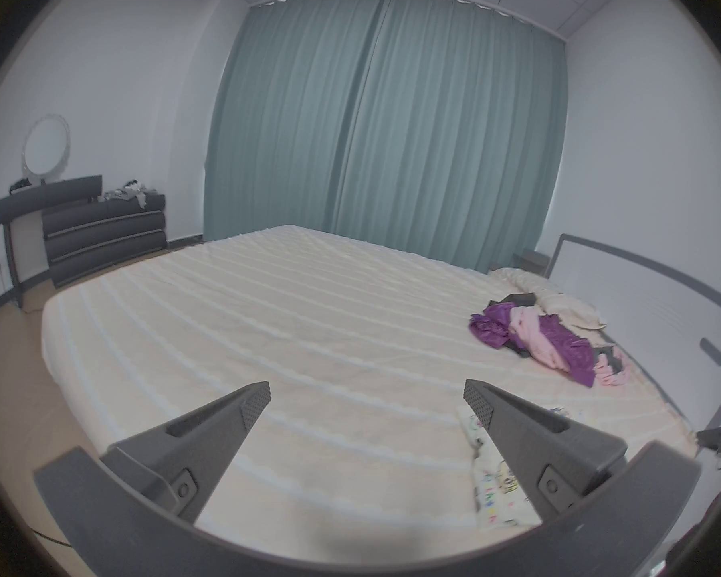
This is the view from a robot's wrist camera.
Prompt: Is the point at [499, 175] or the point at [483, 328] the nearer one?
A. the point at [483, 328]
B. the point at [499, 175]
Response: A

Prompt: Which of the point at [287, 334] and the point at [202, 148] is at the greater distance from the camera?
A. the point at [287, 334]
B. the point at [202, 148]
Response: B

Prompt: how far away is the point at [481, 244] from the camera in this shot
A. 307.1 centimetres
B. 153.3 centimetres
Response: B

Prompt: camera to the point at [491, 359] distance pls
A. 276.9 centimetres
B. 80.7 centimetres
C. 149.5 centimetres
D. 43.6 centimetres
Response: D

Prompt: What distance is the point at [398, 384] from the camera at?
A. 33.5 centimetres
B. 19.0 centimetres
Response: A

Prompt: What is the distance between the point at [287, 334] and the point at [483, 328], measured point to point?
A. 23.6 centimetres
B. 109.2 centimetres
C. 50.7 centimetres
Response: C

